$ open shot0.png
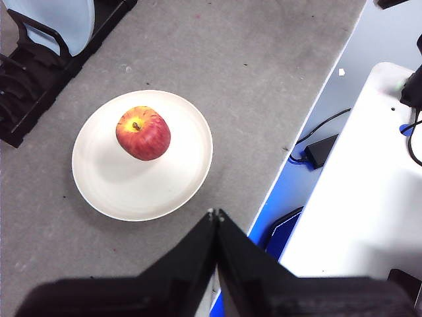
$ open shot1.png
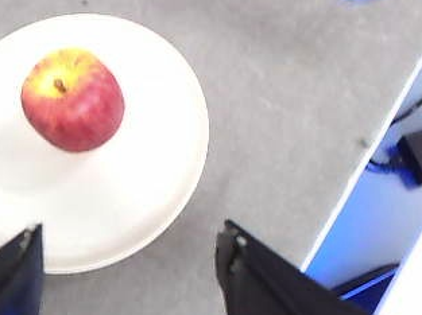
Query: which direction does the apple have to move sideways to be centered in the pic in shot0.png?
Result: right
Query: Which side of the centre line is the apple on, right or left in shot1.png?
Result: left
